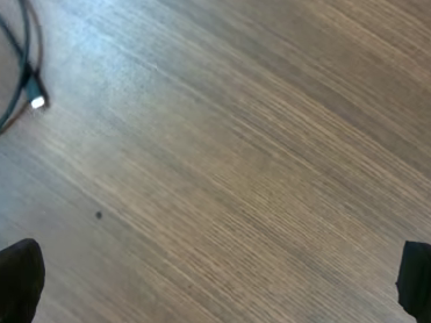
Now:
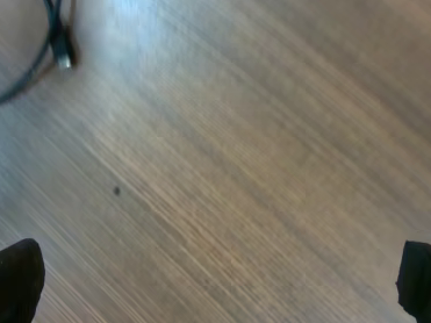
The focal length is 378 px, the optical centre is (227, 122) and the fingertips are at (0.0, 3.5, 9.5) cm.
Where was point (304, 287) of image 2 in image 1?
[277, 280]
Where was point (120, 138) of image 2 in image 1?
[97, 166]
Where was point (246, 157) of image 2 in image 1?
[213, 169]
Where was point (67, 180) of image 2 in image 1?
[52, 211]
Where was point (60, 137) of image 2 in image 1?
[41, 172]
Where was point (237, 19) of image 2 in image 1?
[191, 46]
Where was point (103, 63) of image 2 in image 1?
[74, 99]
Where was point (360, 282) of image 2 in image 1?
[327, 269]
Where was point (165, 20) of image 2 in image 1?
[127, 54]
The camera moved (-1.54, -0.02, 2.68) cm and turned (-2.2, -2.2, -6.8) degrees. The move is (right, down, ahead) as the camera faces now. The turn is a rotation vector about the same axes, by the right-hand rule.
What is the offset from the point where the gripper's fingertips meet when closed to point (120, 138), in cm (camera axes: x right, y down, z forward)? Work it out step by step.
In image 1: (97, 166)
Lens distortion: small
Without the rotation = (97, 166) rotated by (2.2, 2.2, 6.8) degrees = (110, 136)
Disparity in x = 110 - 120 = -10 px
Pixels from centre = 110 - 227 = -117 px
Depth = (focal length × move right - pixels from centre × move ahead) / disparity = (378 × (-1.54) - (-117) × 2.68) / (-10) = (-582.12 - (-313.56)) / (-10) = -268.56 / (-10) = 26.9 cm
Right of the camera = (x - centre x) × depth / focal length = (120 - 227) × 26.9 / 378 = -7.6 cm
Down from the camera = (y - centre y) × depth / focal length = (138 - 122) × 26.9 / 378 = 1.1 cm
From the fingertips = (right, down, depth) - fingertips = (-7.6, 1.1, 26.9) - (0.0, 3.5, 9.5) = (-7.6, -2.4, 17.4) cm
Between the fingers? no
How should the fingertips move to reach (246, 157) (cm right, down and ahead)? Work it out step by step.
In image 1: (213, 169)
Lens distortion: small
Without the rotation = (213, 169) rotated by (2.2, 2.2, 6.8) degrees = (223, 153)
Disparity in x = 223 - 246 = -23 px
Pixels from centre = 223 - 227 = -4 px
Depth = (focal length × move right - pixels from centre × move ahead) / disparity = (378 × (-1.54) - (-4) × 2.68) / (-23) = (-582.12 - (-10.72)) / (-23) = -571.4 / (-23) = 24.8 cm
Right of the camera = (x - centre x) × depth / focal length = (246 - 227) × 24.8 / 378 = 1.2 cm
Down from the camera = (y - centre y) × depth / focal length = (157 - 122) × 24.8 / 378 = 2.3 cm
From the fingertips = (right, down, depth) - fingertips = (1.2, 2.3, 24.8) - (0.0, 3.5, 9.5) = (1.2, -1.2, 15.3) cm
Between the fingers? no
